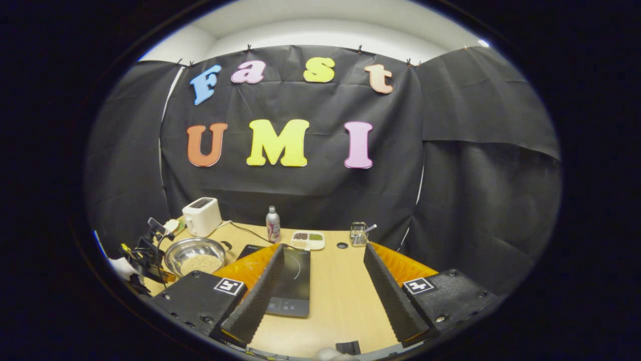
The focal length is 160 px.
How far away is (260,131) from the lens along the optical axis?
2.850 ft

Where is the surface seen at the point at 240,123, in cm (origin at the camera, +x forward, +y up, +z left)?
(83.3, 42.3, 50.2)

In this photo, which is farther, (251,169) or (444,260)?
(251,169)

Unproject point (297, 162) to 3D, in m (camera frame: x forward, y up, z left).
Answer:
(0.913, 0.146, 0.140)

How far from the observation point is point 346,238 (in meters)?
0.761

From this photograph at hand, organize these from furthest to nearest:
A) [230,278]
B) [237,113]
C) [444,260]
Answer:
[237,113], [444,260], [230,278]

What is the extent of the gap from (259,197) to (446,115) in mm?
1281

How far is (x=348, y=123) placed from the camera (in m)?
0.876

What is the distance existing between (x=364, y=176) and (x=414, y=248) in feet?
2.050

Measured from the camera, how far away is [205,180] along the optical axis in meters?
0.861

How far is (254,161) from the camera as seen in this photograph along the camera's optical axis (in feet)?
2.940

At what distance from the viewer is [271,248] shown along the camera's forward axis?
0.449 feet

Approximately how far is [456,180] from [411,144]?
40.2cm

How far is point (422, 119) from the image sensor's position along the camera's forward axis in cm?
87.0

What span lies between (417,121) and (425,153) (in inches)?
10.27

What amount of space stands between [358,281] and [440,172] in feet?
2.514

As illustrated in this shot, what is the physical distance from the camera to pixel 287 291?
373mm

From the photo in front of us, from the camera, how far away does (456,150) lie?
622 mm

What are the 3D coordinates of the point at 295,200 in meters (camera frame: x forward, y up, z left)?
(0.940, -0.104, 0.159)

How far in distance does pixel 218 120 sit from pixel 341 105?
0.788 meters

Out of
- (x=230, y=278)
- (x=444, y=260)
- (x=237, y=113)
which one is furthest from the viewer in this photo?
(x=237, y=113)

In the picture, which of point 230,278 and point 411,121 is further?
point 411,121

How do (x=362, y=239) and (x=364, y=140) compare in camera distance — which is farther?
(x=364, y=140)
